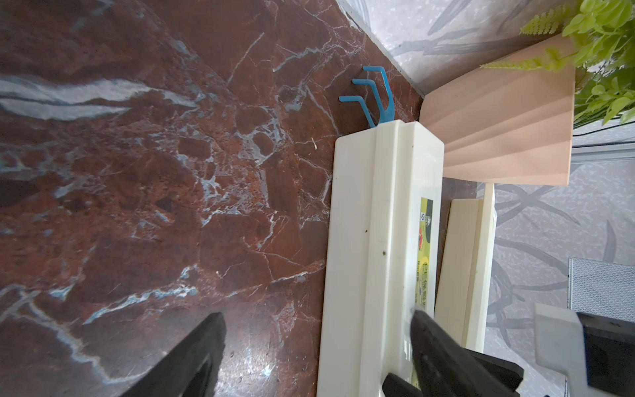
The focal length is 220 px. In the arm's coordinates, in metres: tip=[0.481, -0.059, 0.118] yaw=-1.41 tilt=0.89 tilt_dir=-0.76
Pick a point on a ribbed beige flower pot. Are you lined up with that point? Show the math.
Ribbed beige flower pot: pixel (499, 114)
Where the gripper would land, going straight down: (223, 271)
Offset right in the picture ≈ 0.316 m
Offset up in the picture ≈ 0.156 m
Picture right, in the arm's axes = (cos(yaw), sin(yaw)) = (cos(-1.41), sin(-1.41)) = (0.160, -0.987)
Picture up, in the arm's axes = (-sin(yaw), cos(yaw)) = (0.987, 0.160)
Move = offset right × picture right + offset up × picture up = 0.316 × (0.160, -0.987) + 0.156 × (0.987, 0.160) = (0.205, -0.287) m
New position = tip + move = (0.481, -0.059) + (0.205, -0.287) = (0.686, -0.346) m
Distance to move = √(0.205² + (-0.287)²) = 0.353 m
Lined up (within 0.02 m)? 0.353 ≥ 0.02, so no
